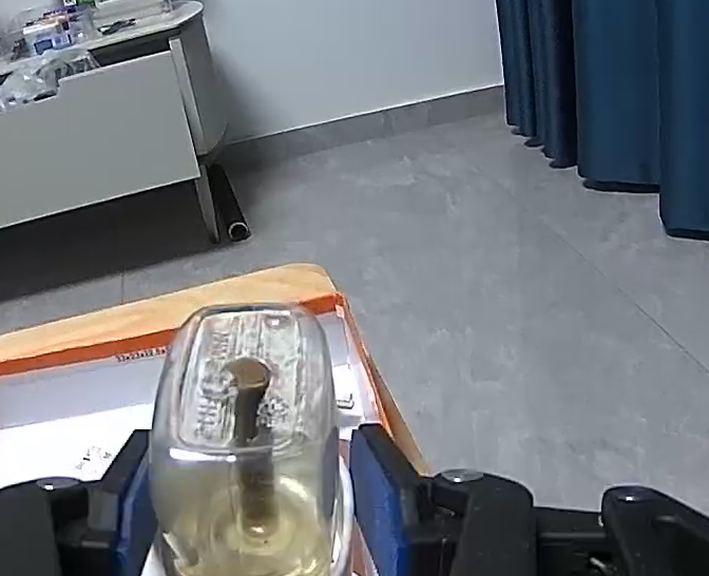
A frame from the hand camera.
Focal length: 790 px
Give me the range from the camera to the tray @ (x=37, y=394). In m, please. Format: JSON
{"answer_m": 0.45}
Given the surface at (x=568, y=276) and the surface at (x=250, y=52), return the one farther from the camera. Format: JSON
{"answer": "surface at (x=250, y=52)"}
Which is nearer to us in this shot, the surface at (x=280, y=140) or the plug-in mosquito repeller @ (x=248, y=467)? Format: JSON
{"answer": "plug-in mosquito repeller @ (x=248, y=467)"}
